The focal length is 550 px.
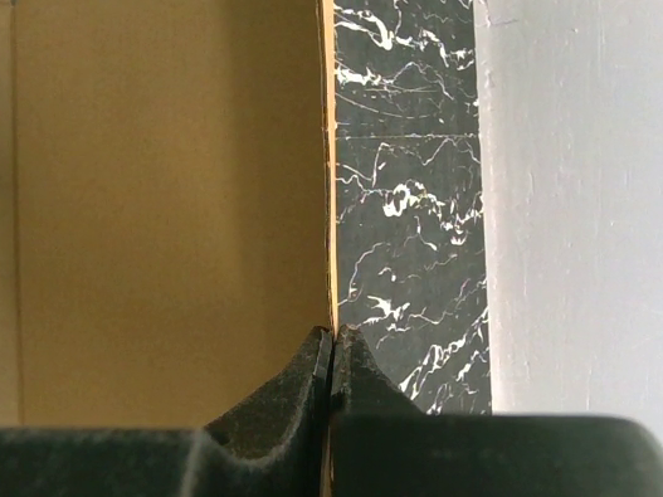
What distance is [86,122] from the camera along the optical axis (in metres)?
0.20

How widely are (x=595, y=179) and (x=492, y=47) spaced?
177 mm

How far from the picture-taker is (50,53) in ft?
0.69

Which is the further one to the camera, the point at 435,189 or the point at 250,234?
the point at 435,189

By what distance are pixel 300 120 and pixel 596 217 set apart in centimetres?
47.0

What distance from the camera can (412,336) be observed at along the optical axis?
0.47 metres

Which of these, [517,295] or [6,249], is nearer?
[6,249]

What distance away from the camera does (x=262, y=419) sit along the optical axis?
3.20 inches

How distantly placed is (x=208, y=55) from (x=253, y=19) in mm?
20

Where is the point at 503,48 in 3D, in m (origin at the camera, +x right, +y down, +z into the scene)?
(0.183, -0.211, 0.575)

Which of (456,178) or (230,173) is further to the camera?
(456,178)

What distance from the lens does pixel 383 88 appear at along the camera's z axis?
0.43m

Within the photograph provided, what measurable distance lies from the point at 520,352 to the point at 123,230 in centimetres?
52.9

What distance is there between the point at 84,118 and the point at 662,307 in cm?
53.9

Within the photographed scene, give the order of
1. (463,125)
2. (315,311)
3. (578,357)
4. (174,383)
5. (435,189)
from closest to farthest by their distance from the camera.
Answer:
(315,311) → (174,383) → (435,189) → (463,125) → (578,357)

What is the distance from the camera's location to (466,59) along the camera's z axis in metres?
0.55

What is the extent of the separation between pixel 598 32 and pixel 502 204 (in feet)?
0.63

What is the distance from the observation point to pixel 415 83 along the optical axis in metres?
0.47

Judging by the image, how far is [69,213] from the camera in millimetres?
207

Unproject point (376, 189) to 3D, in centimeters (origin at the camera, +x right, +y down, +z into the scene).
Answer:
(3.6, -4.5, 42.5)

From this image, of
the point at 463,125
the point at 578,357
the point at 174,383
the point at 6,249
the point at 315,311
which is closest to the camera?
the point at 315,311

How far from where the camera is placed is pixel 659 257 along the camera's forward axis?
518 millimetres

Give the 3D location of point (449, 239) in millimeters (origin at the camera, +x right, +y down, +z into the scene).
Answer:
(116, -8, 529)
